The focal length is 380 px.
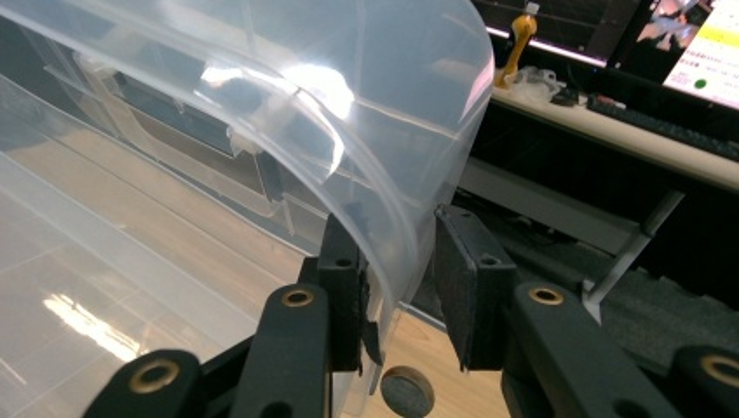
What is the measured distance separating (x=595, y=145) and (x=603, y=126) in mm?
118

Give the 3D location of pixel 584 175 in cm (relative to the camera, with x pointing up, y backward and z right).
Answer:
(14.3, -159.0, 91.0)

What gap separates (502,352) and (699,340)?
1.965 metres

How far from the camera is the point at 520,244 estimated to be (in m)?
1.771

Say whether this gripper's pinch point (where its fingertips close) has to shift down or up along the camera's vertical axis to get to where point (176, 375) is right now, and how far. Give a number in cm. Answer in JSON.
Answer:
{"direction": "down", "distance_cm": 1.7}

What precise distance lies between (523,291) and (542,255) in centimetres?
184.7

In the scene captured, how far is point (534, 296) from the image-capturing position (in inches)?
2.85

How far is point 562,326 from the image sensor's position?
63mm

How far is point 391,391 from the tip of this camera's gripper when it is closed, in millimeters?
271

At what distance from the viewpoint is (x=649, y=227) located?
4.352ft

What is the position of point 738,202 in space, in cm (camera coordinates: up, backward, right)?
(1.3, -85.3, 83.6)

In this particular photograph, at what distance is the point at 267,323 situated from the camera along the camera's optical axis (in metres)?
0.065

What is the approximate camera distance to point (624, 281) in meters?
1.715

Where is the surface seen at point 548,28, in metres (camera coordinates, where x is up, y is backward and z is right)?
(0.558, -1.166, 0.555)

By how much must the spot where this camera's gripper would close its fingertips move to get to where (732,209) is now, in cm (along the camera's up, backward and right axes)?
(0.4, -74.6, 82.0)

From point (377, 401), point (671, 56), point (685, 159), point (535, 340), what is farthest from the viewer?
point (671, 56)

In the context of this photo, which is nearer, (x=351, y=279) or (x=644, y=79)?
(x=351, y=279)

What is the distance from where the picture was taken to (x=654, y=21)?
1.107 meters

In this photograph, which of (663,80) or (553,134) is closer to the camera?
(553,134)

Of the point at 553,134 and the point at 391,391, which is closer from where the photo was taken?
the point at 391,391

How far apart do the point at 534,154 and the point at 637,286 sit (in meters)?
0.780

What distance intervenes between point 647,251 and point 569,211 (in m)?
0.577

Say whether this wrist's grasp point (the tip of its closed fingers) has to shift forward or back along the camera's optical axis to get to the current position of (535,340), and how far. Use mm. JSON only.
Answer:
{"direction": "back", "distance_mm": 50}

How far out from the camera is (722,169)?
2.858 feet

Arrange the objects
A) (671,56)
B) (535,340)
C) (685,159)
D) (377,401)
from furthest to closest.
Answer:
(671,56), (685,159), (377,401), (535,340)

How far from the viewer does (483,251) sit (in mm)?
82

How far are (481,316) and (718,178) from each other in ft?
3.562
